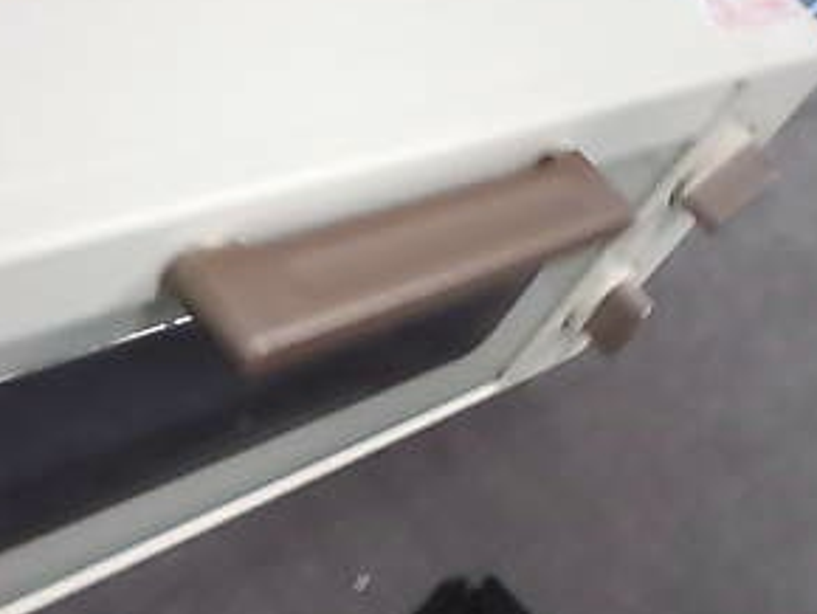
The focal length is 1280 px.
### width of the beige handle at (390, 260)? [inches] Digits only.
1.0

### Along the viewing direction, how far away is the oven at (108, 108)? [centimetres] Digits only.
24.8

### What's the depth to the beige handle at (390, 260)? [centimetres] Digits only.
28.0

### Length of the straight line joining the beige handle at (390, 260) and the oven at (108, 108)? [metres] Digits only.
0.067

